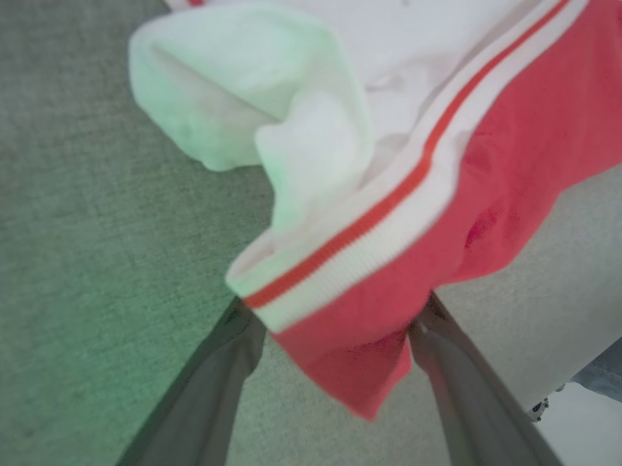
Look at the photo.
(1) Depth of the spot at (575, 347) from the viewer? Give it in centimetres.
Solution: Around 21.7 cm.
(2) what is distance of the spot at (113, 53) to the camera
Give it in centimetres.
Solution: 8.8 cm, roughly.
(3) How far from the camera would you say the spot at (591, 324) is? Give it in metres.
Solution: Approximately 0.220 m.
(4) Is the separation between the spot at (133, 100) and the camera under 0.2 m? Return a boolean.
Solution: True
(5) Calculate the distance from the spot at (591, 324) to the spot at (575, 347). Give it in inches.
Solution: I'd say 0.9 in.
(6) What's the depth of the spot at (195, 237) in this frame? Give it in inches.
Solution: Close to 3.9 in.
